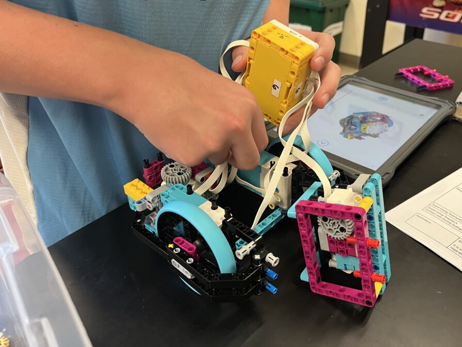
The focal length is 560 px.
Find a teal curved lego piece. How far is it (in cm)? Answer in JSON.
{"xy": [205, 231], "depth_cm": 44.9}
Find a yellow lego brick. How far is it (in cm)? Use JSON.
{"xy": [278, 68], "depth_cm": 52.0}
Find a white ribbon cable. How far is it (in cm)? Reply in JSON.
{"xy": [285, 154], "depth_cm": 51.9}
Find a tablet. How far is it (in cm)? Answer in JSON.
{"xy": [375, 125], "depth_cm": 74.1}
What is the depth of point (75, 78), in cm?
43.2
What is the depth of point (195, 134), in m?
0.444
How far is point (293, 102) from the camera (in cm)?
54.1
